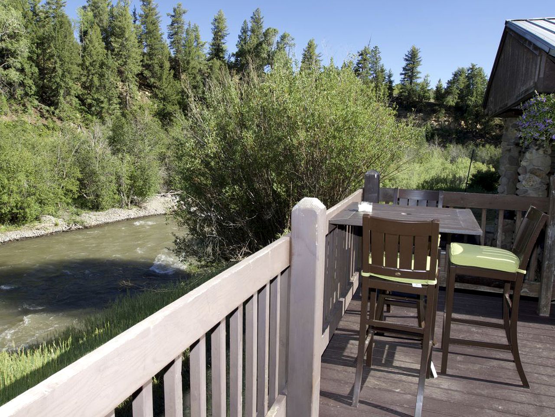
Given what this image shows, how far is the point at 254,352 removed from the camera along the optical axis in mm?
1744

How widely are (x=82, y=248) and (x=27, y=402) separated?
1736 cm

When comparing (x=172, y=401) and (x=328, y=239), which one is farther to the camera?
(x=328, y=239)

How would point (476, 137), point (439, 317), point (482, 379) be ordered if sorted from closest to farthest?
point (482, 379)
point (439, 317)
point (476, 137)

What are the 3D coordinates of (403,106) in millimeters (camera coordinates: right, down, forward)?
(13481, -10845, 44781)

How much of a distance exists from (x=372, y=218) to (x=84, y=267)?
13775 millimetres

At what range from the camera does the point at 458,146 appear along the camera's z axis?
30.5m

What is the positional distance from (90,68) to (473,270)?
43.4 m

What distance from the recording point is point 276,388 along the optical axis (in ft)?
6.51

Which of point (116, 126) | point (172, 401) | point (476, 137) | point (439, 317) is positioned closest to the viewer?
point (172, 401)

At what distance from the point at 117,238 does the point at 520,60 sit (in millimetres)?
15858

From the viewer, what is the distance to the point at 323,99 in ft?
25.8

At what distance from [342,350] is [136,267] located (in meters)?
12.3

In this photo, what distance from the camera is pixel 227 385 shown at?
4.79 metres

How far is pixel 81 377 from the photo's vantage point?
2.65 feet

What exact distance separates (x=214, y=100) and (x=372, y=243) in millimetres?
7708

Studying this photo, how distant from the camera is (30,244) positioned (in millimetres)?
17016

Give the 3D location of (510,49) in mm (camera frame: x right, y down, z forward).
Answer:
(4961, -3383, 8938)

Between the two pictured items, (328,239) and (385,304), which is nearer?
(328,239)

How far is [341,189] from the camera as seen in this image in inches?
336

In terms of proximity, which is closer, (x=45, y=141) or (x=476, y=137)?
(x=45, y=141)

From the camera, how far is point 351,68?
339 inches

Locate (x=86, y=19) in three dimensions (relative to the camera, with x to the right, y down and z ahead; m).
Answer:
(-22.48, -22.23, 49.53)
